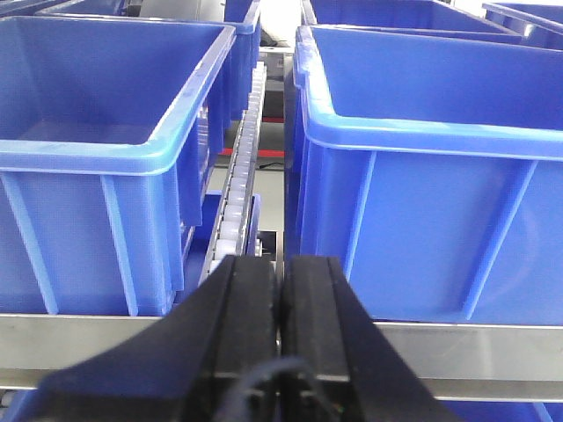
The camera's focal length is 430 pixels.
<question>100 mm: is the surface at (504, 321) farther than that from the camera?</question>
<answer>Yes</answer>
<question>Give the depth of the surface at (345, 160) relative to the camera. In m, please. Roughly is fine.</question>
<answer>Around 0.28 m.</answer>
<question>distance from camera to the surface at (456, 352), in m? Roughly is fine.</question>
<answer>The surface at (456, 352) sits about 0.37 m away.</answer>
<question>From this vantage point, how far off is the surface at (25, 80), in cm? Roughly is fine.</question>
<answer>Close to 65 cm.</answer>
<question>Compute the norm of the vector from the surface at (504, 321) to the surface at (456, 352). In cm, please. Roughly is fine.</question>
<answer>My estimate is 5 cm.</answer>
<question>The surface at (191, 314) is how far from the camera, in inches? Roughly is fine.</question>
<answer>3 in or so.</answer>
